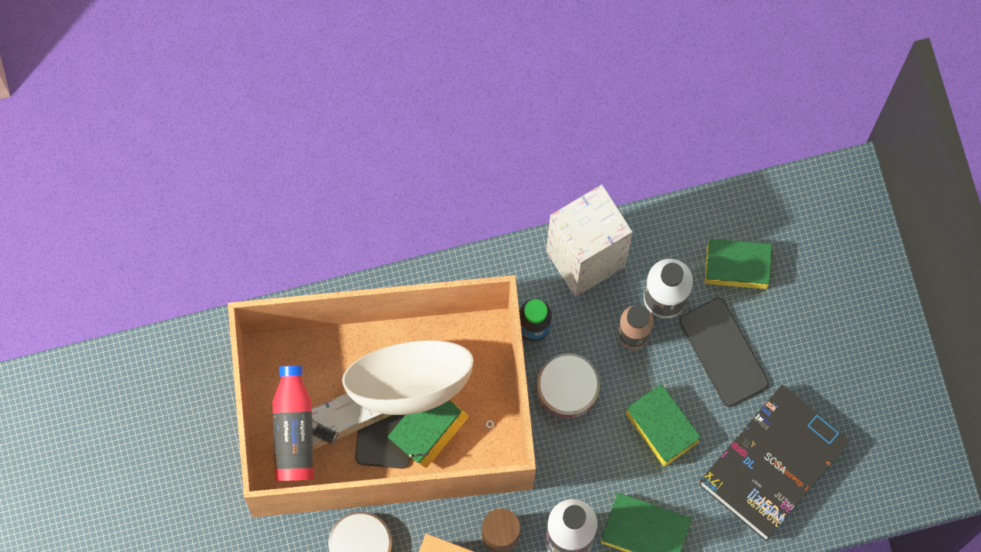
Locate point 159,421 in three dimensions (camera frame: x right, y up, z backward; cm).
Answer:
(-44.9, -19.7, -425.5)

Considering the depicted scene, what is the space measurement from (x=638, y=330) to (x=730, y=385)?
166 mm

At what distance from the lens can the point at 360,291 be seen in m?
4.124

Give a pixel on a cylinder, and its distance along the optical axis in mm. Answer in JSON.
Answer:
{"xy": [500, 530], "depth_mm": 4152}

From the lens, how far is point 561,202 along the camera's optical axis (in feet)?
16.910

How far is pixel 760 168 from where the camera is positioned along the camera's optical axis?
517.1 cm

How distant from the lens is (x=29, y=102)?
518.4 cm

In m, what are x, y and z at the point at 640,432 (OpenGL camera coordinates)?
(0.203, -0.213, -4.248)

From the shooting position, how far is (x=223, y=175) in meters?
5.159

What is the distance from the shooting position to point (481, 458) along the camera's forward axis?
4.245 meters

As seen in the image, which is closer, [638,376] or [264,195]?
[638,376]

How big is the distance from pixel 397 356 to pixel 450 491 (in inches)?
7.80

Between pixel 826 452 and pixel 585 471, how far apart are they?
0.327 metres

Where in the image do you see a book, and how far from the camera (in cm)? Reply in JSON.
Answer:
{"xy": [773, 462], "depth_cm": 421.6}

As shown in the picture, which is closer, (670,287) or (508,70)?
(670,287)

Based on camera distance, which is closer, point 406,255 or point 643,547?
point 643,547

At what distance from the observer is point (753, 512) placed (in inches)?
165.39

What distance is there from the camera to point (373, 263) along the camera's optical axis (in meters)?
5.128

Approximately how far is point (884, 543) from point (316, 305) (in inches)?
50.83
